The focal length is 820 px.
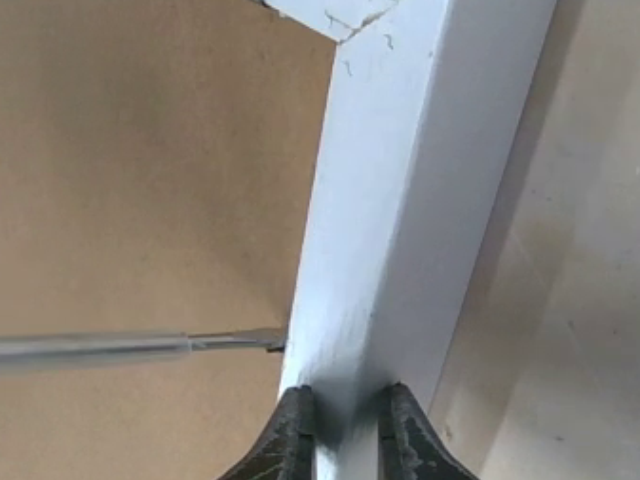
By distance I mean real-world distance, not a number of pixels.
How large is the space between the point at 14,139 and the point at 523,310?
186 millimetres

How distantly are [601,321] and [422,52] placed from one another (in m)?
0.051

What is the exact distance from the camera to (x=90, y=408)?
0.264m

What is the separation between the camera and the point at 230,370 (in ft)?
0.650

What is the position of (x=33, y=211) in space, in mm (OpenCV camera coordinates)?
(-90, -9, 268)

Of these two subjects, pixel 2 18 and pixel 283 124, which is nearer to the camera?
pixel 283 124

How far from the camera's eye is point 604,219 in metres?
0.121

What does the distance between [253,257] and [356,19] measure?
7.9 cm

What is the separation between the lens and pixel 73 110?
0.761 ft

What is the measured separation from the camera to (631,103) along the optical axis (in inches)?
4.43

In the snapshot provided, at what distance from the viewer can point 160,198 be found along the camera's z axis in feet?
0.687

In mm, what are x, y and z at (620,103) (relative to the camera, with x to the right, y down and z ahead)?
(42, -19, 114)

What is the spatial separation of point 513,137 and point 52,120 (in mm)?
157

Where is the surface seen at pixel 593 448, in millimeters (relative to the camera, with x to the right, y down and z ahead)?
(46, 35, 134)

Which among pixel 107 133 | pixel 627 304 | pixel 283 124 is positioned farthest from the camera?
pixel 107 133

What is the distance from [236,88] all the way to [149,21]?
3.4 cm

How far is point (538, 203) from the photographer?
5.08 inches

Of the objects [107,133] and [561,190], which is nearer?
[561,190]

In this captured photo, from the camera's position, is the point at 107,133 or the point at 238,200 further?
the point at 107,133

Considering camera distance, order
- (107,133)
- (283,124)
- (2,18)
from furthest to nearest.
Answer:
(2,18)
(107,133)
(283,124)

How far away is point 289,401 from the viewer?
0.419ft

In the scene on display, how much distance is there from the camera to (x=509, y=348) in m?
0.142

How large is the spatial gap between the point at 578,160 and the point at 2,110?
200 mm
